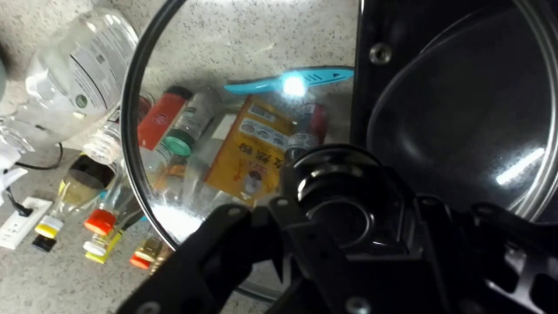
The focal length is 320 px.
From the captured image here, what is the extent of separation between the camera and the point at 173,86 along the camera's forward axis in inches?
20.91

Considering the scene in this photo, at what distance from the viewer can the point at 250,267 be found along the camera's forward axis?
0.120 metres

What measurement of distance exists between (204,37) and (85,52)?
14.9cm

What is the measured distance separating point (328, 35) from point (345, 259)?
345 millimetres

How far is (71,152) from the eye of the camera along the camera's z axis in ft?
2.610

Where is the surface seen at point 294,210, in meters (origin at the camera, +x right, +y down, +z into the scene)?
(0.005, 0.020, 0.121)

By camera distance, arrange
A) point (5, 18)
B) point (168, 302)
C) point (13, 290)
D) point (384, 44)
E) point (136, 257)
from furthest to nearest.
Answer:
point (13, 290) → point (5, 18) → point (136, 257) → point (384, 44) → point (168, 302)

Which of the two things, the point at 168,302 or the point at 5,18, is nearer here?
the point at 168,302

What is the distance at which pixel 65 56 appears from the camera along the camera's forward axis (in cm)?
38.7

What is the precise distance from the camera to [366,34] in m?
0.304

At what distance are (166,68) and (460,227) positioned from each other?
493 millimetres

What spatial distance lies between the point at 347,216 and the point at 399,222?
2.2 cm

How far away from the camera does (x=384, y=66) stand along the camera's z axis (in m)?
0.316

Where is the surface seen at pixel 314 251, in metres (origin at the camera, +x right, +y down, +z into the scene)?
(0.010, 0.027, 0.090)

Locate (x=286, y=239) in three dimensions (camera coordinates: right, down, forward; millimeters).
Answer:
(2, 26, 101)

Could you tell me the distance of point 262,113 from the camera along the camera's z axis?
1.593 ft

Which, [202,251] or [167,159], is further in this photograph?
[167,159]

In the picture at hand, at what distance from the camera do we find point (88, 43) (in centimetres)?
40.6

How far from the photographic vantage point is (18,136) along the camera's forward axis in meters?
0.375

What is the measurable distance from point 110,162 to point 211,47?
227 mm

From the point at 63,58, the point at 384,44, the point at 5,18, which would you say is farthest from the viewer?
the point at 5,18

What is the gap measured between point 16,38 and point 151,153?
344 mm

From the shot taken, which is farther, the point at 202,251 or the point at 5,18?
the point at 5,18
